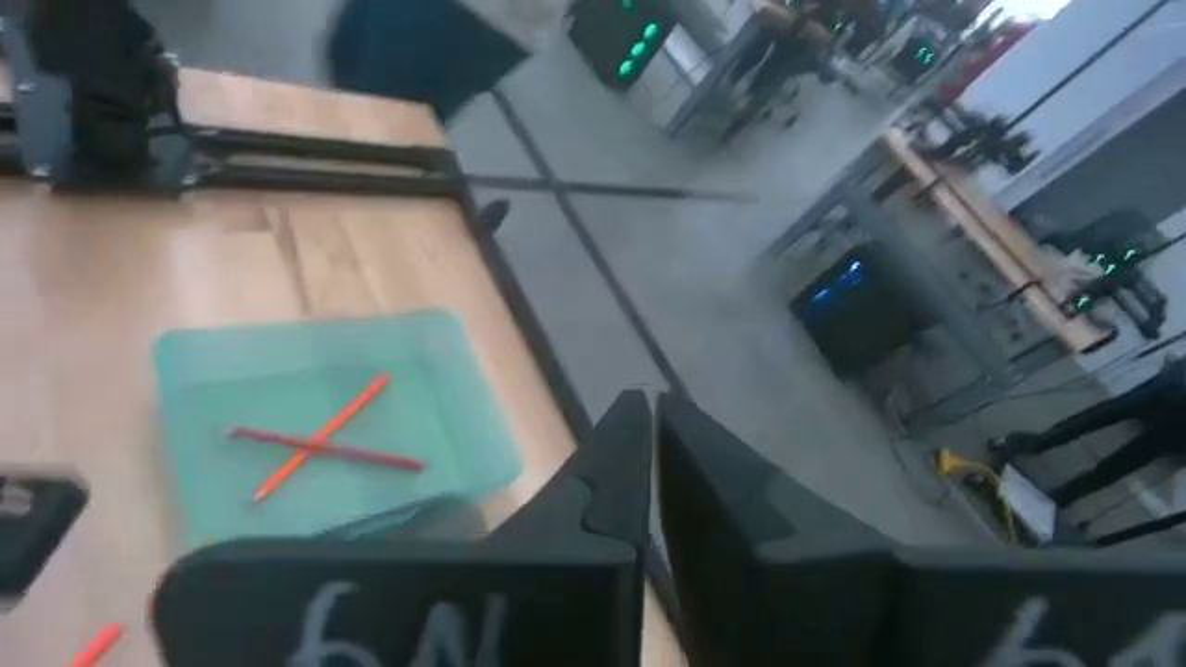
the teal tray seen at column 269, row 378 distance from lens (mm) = 534
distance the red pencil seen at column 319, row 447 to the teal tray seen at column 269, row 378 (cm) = 8
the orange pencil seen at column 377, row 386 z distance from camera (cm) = 58
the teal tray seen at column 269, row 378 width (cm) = 18
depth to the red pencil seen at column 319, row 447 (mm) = 520
